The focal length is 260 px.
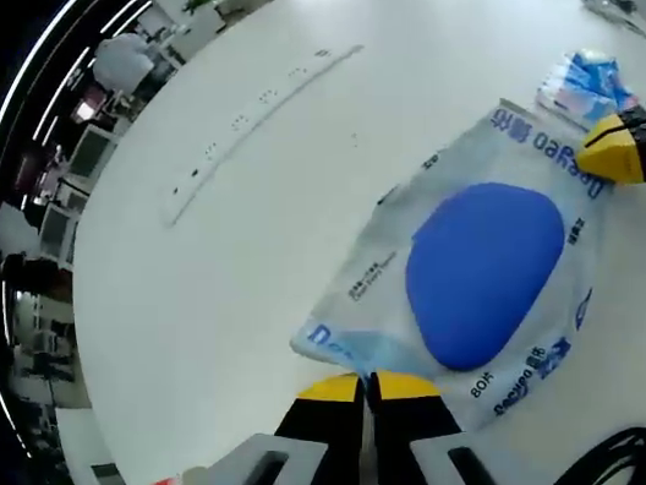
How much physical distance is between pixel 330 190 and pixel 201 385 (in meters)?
0.183

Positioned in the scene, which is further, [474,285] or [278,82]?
[278,82]

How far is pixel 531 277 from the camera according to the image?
9.9cm

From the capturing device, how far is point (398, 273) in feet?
0.421

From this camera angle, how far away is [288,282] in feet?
0.548

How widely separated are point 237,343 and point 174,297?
0.308ft

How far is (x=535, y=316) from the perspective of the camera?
0.096 m

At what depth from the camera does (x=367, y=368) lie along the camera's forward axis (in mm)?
115

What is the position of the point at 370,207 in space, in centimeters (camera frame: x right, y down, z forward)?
(2.9, -2.2, 16.2)

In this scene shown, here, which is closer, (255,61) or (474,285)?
(474,285)

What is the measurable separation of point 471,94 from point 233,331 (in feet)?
0.854

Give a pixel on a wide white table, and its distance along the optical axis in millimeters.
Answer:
[246,243], 193 millimeters

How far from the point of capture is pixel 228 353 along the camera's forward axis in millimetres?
170

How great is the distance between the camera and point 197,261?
0.212 m

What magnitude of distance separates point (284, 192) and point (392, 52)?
191 millimetres

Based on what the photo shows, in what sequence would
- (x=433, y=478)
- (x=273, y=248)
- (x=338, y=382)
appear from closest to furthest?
(x=433, y=478), (x=338, y=382), (x=273, y=248)

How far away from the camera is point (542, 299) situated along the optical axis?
9.6 centimetres

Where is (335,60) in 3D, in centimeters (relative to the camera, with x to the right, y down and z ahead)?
(0.7, -20.4, 23.9)
